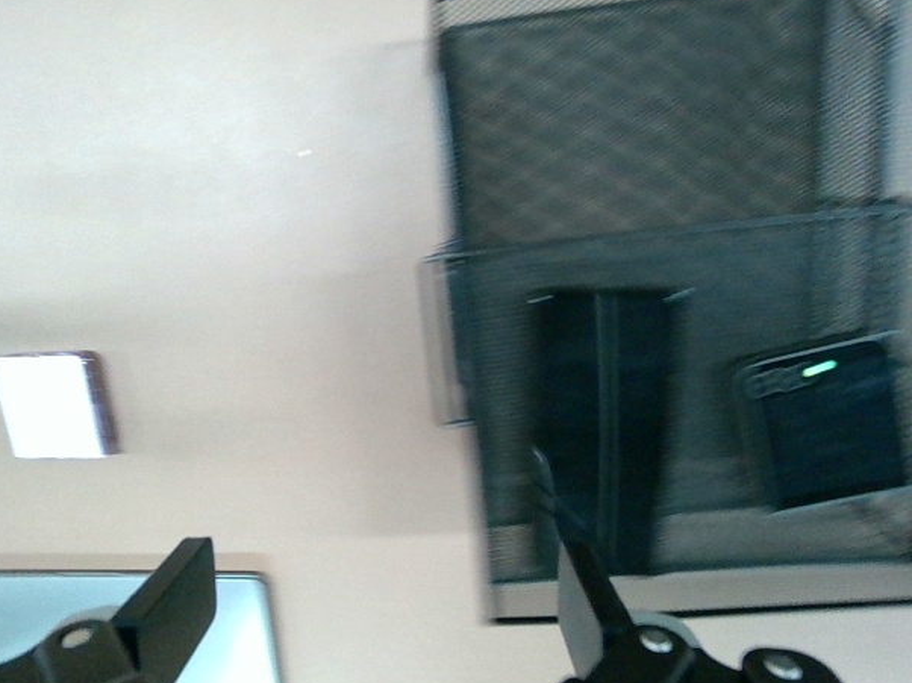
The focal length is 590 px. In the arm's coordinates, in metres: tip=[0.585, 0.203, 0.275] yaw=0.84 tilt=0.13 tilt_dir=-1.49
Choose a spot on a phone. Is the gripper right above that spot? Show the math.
Phone: pixel (815, 408)
Where the gripper would land: (445, 345)
Offset right in the image ≈ 0.190 m
Offset up in the image ≈ 0.000 m
Image right, in the arm's axes = (cos(yaw), sin(yaw)) = (cos(0.84), sin(0.84)) = (0.667, 0.745)
Image up, in the arm's axes = (-sin(yaw), cos(yaw)) = (-0.745, 0.667)
Move = offset right × image right + offset up × image up = 0.190 × (0.667, 0.745) + 0.000 × (-0.745, 0.667) = (0.127, 0.142) m
New position = tip + move = (0.585, 0.203) + (0.127, 0.142) = (0.712, 0.345) m
Length of the move = √(0.127² + 0.142²) = 0.191 m
Lined up (within 0.02 m)? 0.191 ≥ 0.02, so no
